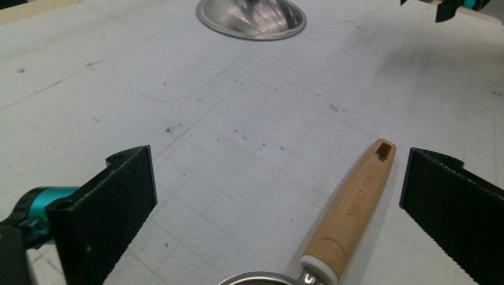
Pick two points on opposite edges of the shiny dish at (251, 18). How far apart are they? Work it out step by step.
Real size ≈ 14.0 cm
Opposite edges: (200, 20), (306, 20)
Size in the image = 306 - 200 = 106 px
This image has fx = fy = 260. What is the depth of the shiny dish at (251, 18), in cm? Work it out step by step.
Distance = focal length · real size / size in the image = 260 · 14.0 / 106 = 34.3 cm
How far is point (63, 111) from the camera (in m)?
0.20
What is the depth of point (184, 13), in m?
0.33
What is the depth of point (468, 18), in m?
0.43
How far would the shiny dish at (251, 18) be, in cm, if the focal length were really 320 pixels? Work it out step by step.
Distance = focal length · real size / size in the image = 320 · 14.0 / 106 = 42.3 cm
